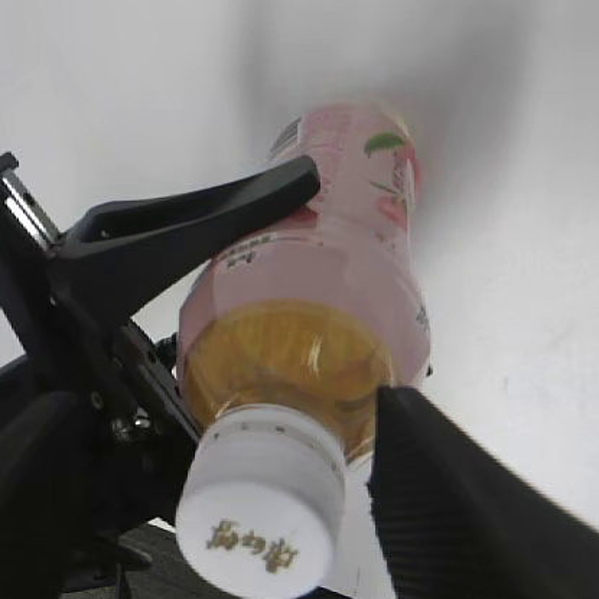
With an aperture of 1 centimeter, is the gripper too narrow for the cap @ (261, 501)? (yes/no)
Yes
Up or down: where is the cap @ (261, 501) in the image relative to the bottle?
Down
